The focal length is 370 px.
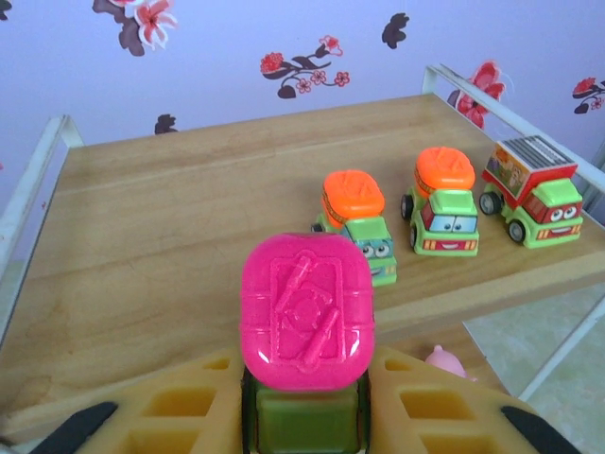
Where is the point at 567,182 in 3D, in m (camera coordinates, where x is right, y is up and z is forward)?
(0.125, 0.021, 0.174)

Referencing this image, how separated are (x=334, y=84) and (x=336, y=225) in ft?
1.30

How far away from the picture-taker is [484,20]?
1.569 ft

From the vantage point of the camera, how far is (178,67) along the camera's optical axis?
466mm

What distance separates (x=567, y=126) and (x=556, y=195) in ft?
1.86

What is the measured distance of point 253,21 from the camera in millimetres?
443

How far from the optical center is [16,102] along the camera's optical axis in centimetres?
46.5

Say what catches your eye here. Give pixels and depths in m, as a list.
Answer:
- top board (170, 218): 0.208 m

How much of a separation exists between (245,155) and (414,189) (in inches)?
4.63

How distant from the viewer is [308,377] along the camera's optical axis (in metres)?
0.07

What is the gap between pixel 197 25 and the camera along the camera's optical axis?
0.44 meters

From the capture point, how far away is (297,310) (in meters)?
0.07

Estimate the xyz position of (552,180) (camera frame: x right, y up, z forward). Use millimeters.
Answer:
(119, 22, 175)

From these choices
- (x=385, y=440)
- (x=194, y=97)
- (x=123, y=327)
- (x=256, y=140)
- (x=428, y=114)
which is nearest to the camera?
(x=385, y=440)

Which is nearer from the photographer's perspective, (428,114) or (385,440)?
(385,440)

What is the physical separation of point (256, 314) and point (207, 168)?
191mm

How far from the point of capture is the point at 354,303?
0.222ft

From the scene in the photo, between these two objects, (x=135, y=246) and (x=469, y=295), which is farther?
(x=135, y=246)
